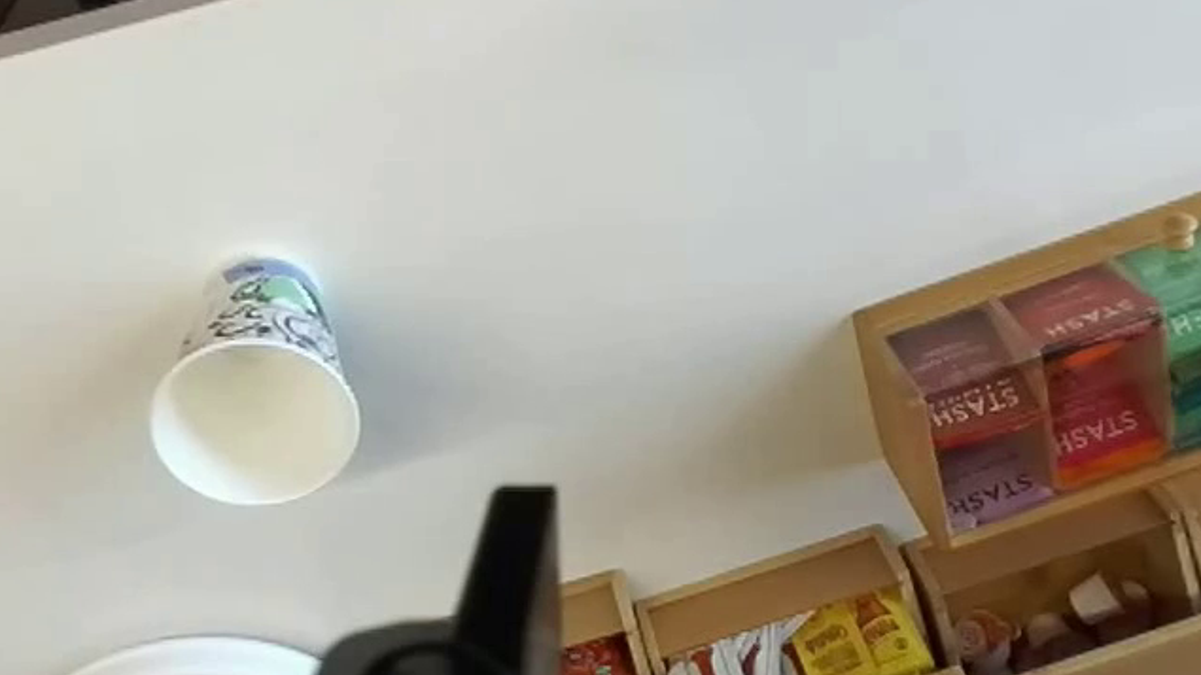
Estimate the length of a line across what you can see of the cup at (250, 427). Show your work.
True size: about 10.3 cm
Opposite edges: (213, 497), (319, 299)
Size in pixels = sqrt((319 - 213)^2 + (497 - 299)^2) = 225 px
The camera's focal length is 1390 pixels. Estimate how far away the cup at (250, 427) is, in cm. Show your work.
Depth = focal length * true size / size in pixels = 1390 * 10.3 / 225 = 63.6 cm
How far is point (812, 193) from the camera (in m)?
0.738
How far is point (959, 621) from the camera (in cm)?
88.3
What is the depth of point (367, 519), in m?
0.798
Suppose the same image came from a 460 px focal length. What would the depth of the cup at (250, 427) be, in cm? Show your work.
Depth = focal length * true size / size in pixels = 460 * 10.3 / 225 = 21.1 cm
